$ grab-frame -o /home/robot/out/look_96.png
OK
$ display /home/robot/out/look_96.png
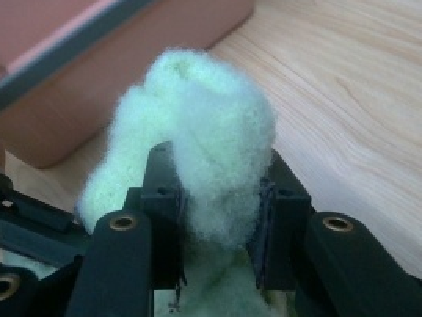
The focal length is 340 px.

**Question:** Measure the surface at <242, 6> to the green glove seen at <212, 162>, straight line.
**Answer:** approximately 246 mm

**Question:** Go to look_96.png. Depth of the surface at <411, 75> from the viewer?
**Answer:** approximately 237 mm

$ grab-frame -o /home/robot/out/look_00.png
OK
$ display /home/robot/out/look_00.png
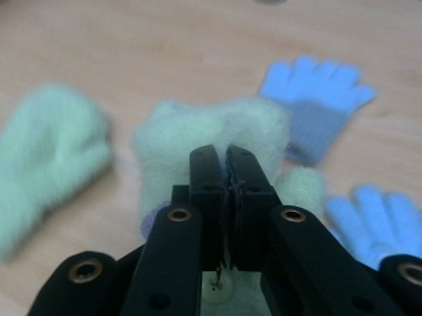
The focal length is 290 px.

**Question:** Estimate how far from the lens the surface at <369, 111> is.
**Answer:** approximately 250 mm

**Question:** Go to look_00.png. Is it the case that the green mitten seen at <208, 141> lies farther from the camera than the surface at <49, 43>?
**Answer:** no

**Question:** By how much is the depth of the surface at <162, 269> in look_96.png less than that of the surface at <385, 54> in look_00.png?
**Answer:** 227 mm

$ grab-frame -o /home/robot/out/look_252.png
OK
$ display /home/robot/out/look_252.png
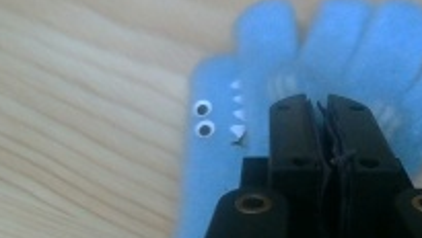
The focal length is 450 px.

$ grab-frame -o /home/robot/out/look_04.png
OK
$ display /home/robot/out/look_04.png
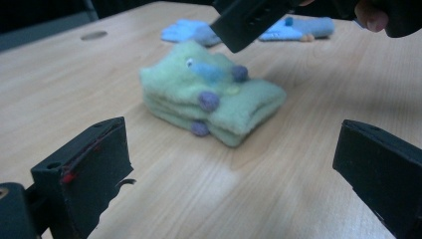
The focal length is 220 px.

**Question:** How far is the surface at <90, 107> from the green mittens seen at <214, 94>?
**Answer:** approximately 147 mm

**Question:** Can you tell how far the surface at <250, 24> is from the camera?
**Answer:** approximately 126 mm

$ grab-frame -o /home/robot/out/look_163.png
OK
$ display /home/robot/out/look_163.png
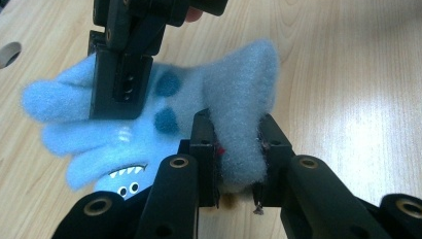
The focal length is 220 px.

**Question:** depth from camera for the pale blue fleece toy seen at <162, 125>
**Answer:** approximately 100 mm

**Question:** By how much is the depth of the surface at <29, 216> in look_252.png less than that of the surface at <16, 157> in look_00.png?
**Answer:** 24 mm

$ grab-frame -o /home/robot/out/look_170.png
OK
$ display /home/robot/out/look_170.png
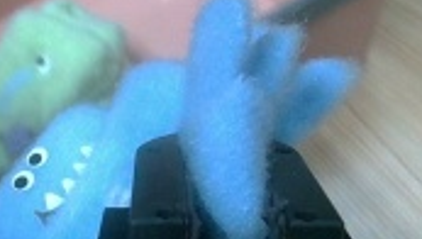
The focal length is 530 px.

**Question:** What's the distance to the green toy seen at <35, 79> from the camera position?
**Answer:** approximately 254 mm

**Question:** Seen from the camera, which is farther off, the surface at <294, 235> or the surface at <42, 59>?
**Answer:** the surface at <42, 59>

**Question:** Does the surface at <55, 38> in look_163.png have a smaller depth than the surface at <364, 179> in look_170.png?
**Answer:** no

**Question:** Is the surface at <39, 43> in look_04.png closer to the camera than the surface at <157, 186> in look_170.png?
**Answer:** no

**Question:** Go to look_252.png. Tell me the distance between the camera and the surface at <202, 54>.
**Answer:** approximately 158 mm

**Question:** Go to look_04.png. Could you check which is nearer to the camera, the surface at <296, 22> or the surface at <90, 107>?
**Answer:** the surface at <90, 107>

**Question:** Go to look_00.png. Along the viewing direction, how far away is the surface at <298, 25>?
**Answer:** approximately 326 mm

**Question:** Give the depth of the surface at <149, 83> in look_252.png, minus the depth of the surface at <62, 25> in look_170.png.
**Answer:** -106 mm

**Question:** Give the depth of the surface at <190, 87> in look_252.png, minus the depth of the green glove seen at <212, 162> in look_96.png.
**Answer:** 73 mm

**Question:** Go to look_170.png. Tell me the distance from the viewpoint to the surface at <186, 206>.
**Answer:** approximately 79 mm

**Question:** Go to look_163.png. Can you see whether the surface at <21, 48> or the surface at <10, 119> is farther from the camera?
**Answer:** the surface at <21, 48>

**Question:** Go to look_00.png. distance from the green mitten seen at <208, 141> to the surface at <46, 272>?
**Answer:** approximately 122 mm

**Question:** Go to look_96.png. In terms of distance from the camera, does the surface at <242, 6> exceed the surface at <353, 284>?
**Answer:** yes

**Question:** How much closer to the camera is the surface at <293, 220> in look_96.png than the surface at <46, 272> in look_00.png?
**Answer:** 68 mm

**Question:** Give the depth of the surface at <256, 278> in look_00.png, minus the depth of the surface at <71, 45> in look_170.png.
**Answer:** -169 mm

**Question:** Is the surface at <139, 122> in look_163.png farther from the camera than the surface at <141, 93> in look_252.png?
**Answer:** no

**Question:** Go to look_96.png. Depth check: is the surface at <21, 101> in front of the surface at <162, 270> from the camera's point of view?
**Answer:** no

